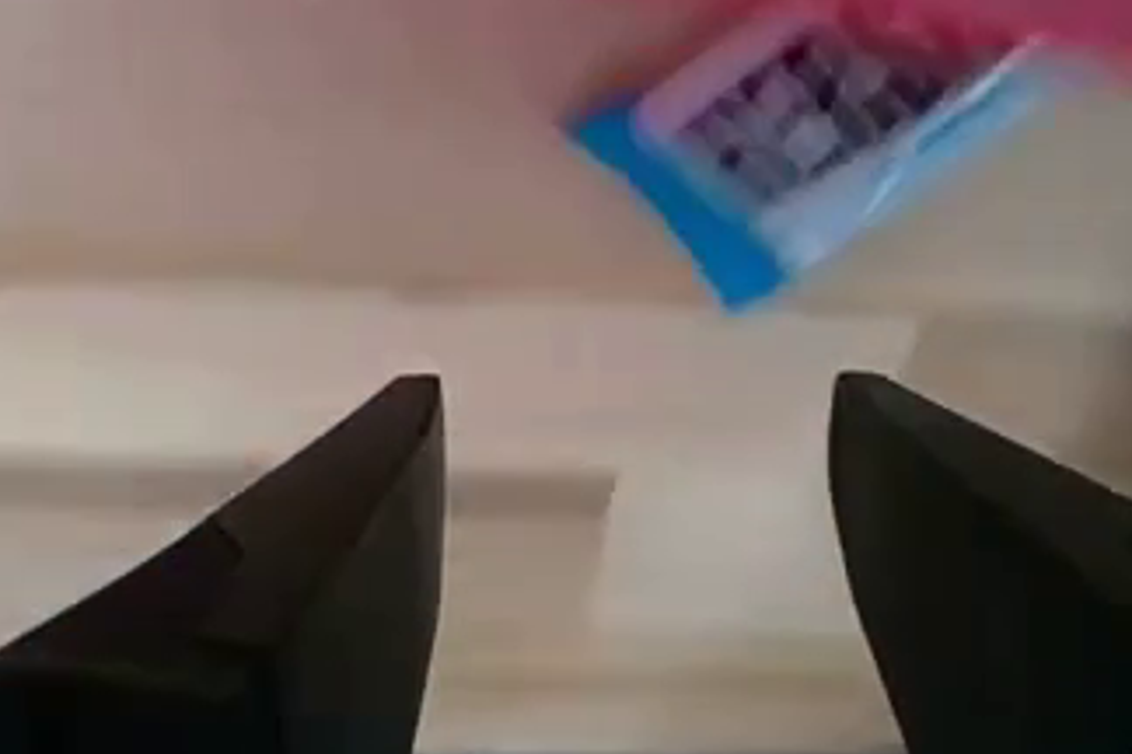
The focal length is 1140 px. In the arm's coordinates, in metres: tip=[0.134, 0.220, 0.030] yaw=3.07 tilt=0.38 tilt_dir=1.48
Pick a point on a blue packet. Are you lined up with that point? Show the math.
Blue packet: at (798, 134)
Where the gripper would land: (638, 192)
Offset right in the picture ≈ 0.017 m
Offset up in the picture ≈ 0.009 m
Picture right, in the arm's axes = (cos(yaw), sin(yaw)) = (cos(3.07), sin(3.07)) = (-0.997, 0.072)
Picture up, in the arm's axes = (-sin(yaw), cos(yaw)) = (-0.072, -0.997)
Move = offset right × picture right + offset up × picture up = 0.017 × (-0.997, 0.072) + 0.009 × (-0.072, -0.997) = (-0.018, -0.008) m
Target = tip + move = (0.134, 0.220) + (-0.018, -0.008) = (0.116, 0.212) m
Distance to move = √((-0.018)² + (-0.008)²) = 0.01970 m
Lined up (within 0.02 m)? 0.01970 < 0.02, so yes
